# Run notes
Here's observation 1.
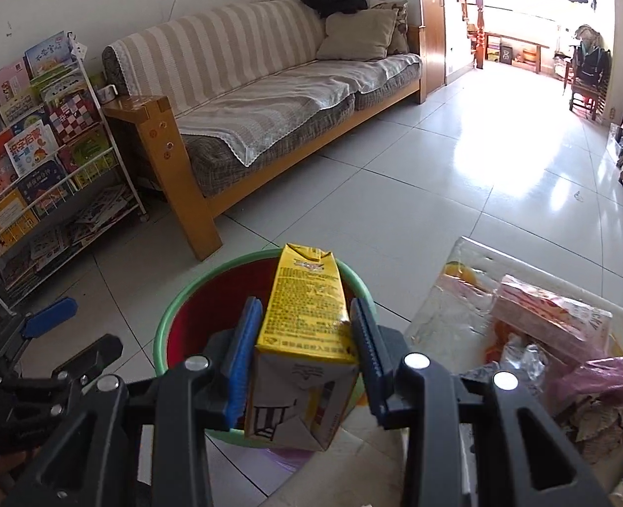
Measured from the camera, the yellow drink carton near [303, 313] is 111 millimetres away.
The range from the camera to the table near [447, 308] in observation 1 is 324 millimetres.
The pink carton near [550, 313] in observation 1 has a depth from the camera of 242 millimetres.
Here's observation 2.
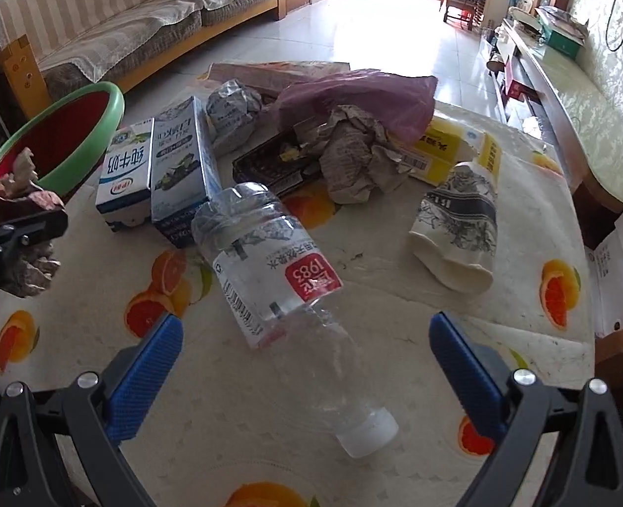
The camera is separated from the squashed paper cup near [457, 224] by 206 millimetres.
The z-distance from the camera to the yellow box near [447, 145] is 234 millimetres.
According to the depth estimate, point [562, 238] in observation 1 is 898 millimetres from the camera.
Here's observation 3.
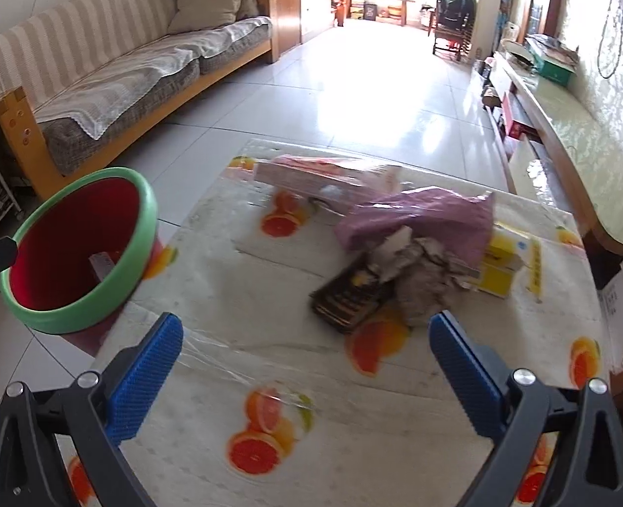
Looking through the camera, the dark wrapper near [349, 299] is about 259 millimetres away.
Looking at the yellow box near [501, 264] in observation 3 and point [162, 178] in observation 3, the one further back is point [162, 178] in observation 3.
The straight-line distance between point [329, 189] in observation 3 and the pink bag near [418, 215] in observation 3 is 100 millimetres.
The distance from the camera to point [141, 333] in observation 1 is 861 millimetres.
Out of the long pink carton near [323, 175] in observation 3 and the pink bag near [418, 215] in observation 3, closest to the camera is the pink bag.
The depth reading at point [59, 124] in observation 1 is 848 millimetres.
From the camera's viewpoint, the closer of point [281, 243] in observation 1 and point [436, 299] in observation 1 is point [436, 299] in observation 1.
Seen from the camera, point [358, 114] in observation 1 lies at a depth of 1389 millimetres.
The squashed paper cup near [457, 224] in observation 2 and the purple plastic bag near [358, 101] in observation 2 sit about 122 millimetres from each other.
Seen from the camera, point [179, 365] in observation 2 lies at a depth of 173 millimetres.
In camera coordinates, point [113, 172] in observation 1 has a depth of 1337 millimetres.
